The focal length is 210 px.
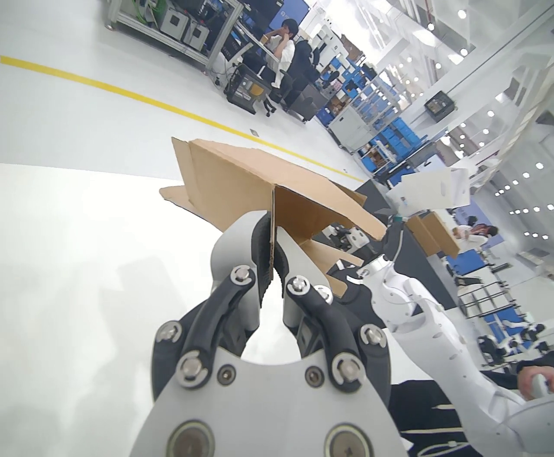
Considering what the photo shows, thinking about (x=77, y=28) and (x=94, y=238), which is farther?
(x=77, y=28)

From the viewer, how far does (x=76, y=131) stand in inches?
45.34

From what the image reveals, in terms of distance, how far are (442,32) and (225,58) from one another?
7088 mm

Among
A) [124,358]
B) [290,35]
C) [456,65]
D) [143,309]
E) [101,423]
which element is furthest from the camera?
[456,65]

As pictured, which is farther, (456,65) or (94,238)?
(456,65)

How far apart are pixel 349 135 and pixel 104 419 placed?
6650 millimetres

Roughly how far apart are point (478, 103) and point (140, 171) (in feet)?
27.837

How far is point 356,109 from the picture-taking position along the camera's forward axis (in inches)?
219.88

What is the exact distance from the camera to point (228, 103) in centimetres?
262.9

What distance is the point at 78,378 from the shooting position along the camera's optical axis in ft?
0.844

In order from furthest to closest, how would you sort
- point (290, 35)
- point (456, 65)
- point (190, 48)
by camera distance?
point (456, 65) > point (290, 35) > point (190, 48)

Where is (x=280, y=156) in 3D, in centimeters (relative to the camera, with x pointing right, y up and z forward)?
(14.6, 99.7, 278.2)

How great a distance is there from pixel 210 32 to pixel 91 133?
93.78 inches

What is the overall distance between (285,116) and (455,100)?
5686mm

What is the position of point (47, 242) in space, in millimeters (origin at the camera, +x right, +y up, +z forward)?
(-363, -20, 313)

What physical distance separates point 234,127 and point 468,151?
24.670ft

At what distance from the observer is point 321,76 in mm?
4324

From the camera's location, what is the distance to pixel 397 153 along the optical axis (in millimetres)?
6563

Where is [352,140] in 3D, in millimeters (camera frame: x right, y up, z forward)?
(2370, 2592, 5850)

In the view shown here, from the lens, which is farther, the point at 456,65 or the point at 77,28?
the point at 456,65

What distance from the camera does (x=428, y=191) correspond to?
3.271 feet

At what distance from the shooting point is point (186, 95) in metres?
2.093

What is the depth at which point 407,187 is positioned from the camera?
1.076m
